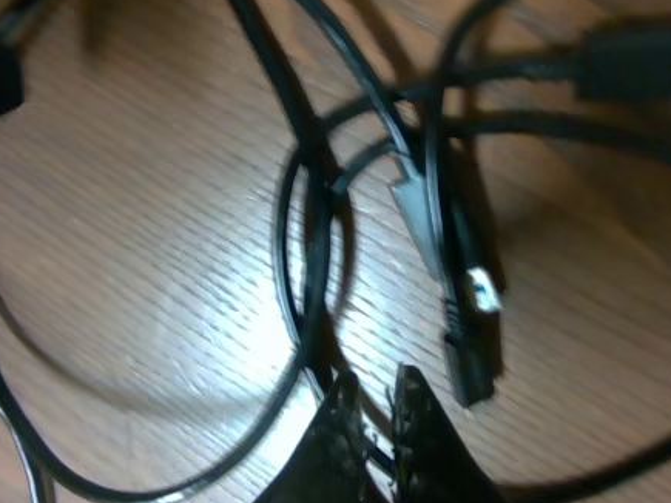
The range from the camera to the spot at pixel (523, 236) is 122 mm.
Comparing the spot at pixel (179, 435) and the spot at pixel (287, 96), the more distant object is the spot at pixel (179, 435).
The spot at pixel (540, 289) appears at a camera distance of 124 mm.
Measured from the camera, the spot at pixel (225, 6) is 132 mm away.
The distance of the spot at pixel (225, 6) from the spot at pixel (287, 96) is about 29 mm.
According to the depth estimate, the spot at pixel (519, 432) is 135 mm from the camera.
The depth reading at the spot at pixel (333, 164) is 133 mm.
